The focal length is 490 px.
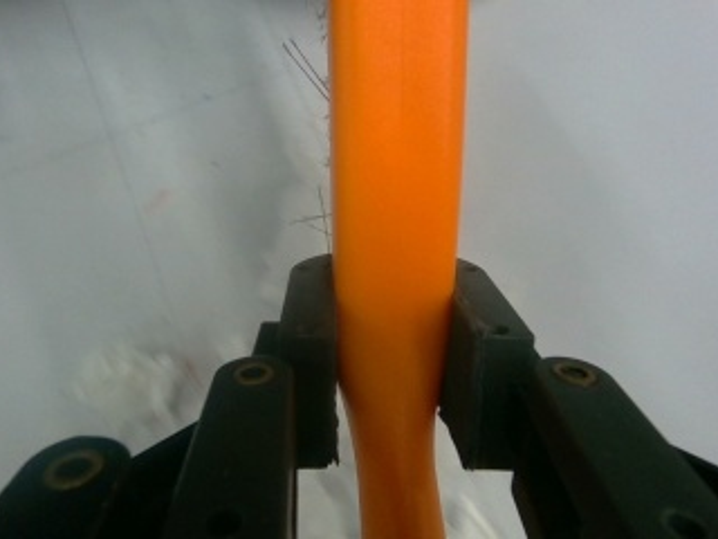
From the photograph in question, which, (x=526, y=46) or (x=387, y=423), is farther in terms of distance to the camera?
(x=526, y=46)

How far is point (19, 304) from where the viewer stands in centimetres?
20.9

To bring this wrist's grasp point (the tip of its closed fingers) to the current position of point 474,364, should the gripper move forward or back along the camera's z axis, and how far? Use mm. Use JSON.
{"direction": "back", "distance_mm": 35}

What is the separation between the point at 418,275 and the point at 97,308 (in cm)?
17.8

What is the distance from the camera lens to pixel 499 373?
0.077m

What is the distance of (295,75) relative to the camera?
0.240 meters

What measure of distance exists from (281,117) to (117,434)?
160mm

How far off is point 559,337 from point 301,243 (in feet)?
0.400

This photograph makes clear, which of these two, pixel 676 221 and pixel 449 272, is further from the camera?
pixel 676 221

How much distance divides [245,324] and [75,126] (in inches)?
5.04

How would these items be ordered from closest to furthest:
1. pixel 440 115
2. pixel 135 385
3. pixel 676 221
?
pixel 440 115 < pixel 135 385 < pixel 676 221

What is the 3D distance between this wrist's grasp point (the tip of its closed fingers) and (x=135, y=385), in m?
0.142

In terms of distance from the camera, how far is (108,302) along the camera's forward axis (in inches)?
8.34

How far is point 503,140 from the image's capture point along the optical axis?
238 mm

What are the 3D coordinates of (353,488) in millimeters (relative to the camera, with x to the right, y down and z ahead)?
(-2, 89, 198)

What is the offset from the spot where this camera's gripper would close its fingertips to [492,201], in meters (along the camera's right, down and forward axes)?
(0.058, -0.038, 0.119)

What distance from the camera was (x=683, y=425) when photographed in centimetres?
21.2

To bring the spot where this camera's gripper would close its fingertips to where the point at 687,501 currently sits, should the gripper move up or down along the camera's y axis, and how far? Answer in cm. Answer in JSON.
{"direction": "down", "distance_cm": 1.7}

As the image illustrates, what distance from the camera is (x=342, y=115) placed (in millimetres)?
81

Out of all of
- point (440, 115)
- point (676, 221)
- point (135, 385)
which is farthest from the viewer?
point (676, 221)

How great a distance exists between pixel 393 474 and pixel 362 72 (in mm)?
73

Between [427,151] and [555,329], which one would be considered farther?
[555,329]

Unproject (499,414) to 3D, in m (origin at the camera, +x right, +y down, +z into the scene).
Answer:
(0.022, 0.023, 0.079)

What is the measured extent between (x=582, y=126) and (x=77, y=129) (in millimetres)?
245

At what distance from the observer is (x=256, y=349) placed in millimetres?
85

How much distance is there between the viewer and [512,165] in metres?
0.236

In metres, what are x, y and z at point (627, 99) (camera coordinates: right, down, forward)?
(0.133, -0.084, 0.246)
